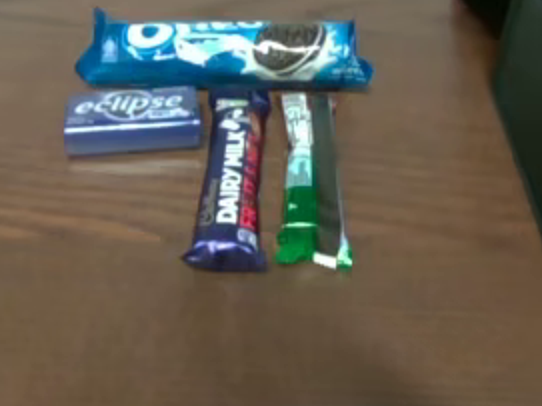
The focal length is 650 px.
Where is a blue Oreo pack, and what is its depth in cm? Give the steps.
Pixel: (267, 55)
Endpoints: (89, 47), (357, 52)
Apparent size = sqrt((357 - 89)^2 + (52 - 47)^2) = 268 px
Physical size: about 17.2 cm
Depth = focal length * physical size / apparent size = 650 * 17.2 / 268 = 41.7 cm
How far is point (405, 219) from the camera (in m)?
0.350
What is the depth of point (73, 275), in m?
0.314
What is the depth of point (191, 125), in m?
0.376
